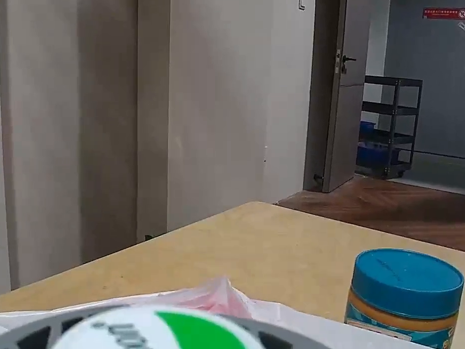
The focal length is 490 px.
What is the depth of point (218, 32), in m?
2.259
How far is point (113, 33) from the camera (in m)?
2.017
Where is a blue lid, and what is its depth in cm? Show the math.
Pixel: (399, 282)
Endpoints: (353, 274), (461, 293)
Span in pixels = √((461 − 353)² + (293 − 274)²) = 110 px
Actual span ≈ 7.1 cm
Distance from the camera = focal length × actual span / span in pixels = 490 × 7.1 / 110 = 31.6 cm
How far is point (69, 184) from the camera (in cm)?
196.3
